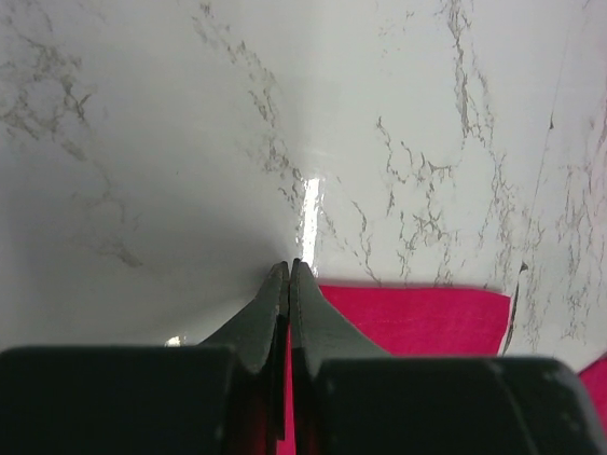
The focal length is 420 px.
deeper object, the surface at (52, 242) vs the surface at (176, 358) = surface at (52, 242)
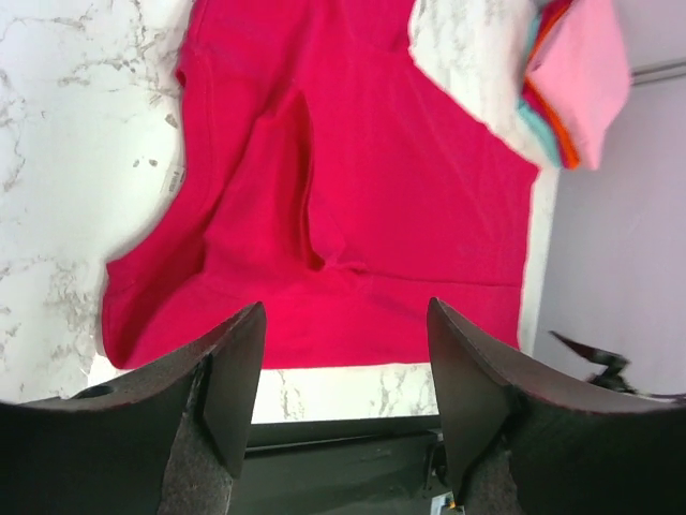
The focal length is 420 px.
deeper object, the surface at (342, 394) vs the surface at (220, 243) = surface at (342, 394)
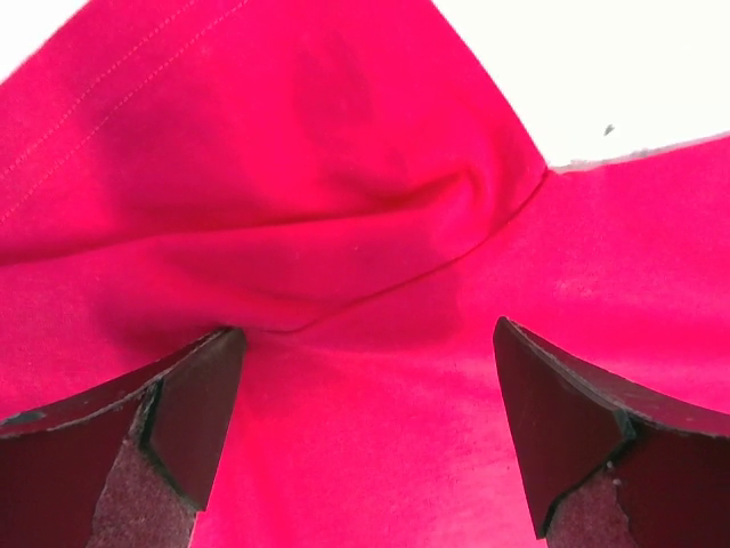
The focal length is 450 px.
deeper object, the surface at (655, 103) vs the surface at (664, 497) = surface at (655, 103)
